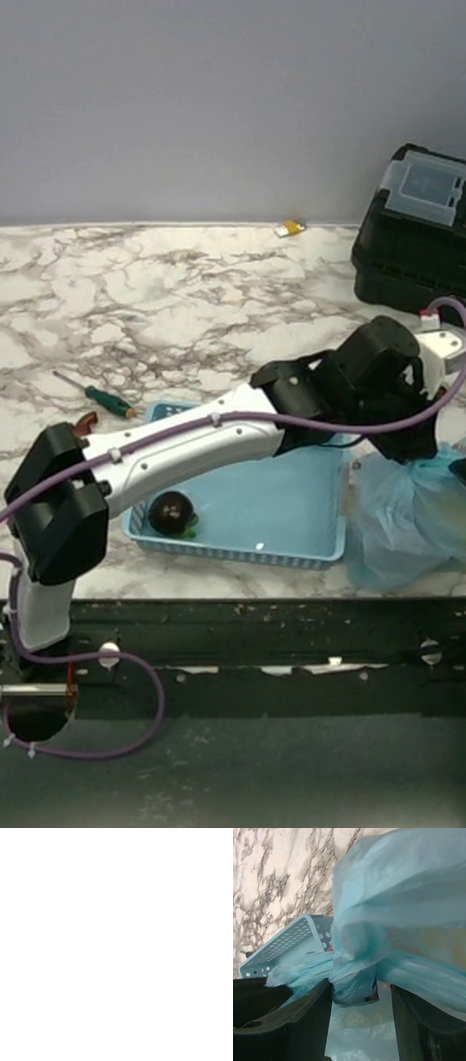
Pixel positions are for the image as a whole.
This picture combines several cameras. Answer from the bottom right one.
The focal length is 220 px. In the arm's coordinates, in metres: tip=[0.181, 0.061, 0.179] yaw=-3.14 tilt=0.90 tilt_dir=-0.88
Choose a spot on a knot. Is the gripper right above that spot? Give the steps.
Knot: pixel (353, 978)
Spot straight below the gripper: (361, 982)
Error right in the image ≈ 0.009 m (as if seen from straight overhead; perspective puts the point's pixel left of the landing spot)
Error up in the image ≈ 0.010 m
Image right, in the arm's axes = (cos(yaw), sin(yaw)) = (cos(-3.14), sin(-3.14)) = (-1.000, -0.002)
Image up, in the arm's axes = (-sin(yaw), cos(yaw)) = (0.002, -1.000)
Move = error right × image right + error up × image up = 0.009 × (-1.000, -0.002) + 0.010 × (0.002, -1.000) = (-0.009, -0.010) m
Target = tip + move = (0.181, 0.061) + (-0.009, -0.010) = (0.172, 0.051) m
Length of the move = √((-0.009)² + (-0.010)²) = 0.013 m
Lined up (within 0.02 m)? 0.013 < 0.02, so yes
